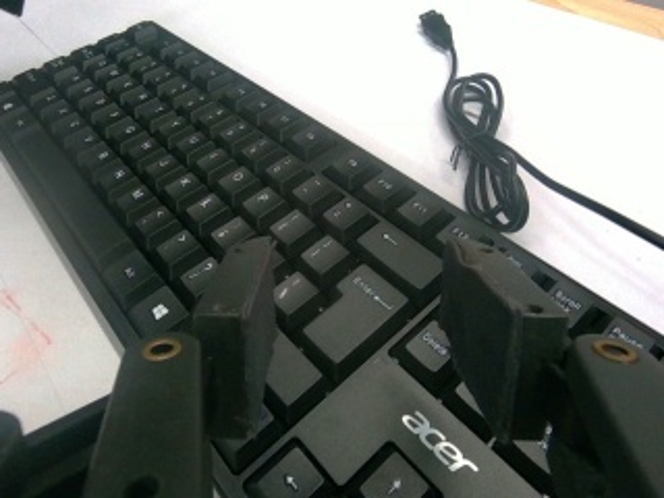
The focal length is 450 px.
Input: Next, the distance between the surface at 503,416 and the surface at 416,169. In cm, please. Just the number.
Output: 16.5
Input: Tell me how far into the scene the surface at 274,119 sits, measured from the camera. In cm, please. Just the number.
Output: 21.9
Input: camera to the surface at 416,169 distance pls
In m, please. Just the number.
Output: 0.227
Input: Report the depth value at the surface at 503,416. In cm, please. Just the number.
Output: 7.6
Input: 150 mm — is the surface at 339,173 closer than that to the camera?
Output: no
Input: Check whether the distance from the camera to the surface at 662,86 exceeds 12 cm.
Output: yes
